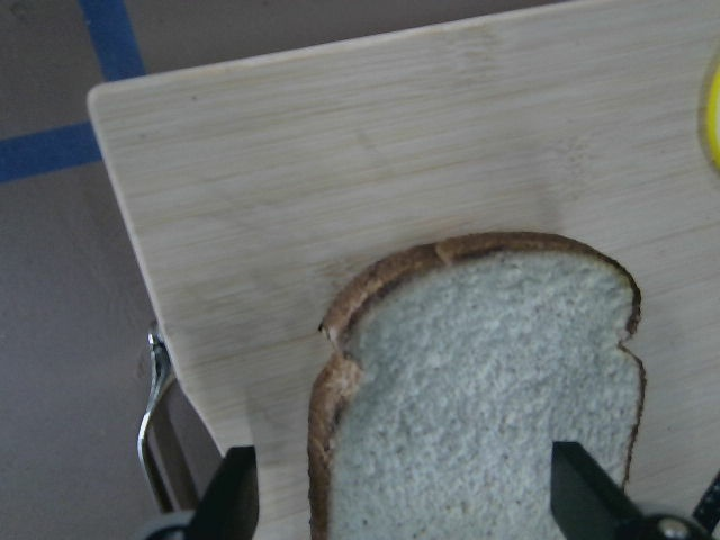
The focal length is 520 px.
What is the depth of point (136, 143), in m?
0.124
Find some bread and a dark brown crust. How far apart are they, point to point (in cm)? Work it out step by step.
Bread: pixel (478, 351), depth ≈ 14.8 cm
Dark brown crust: pixel (339, 381), depth ≈ 14.4 cm
Offset in the image plane ≈ 4.0 cm
Depth offset = 14.8 - 14.4 = 0.4 cm
Straight-line distance = √(offset in the image plane² + depth offset²) = √(4.0² + 0.4²) = 4.0 cm
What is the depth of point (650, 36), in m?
0.146
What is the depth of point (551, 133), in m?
0.146
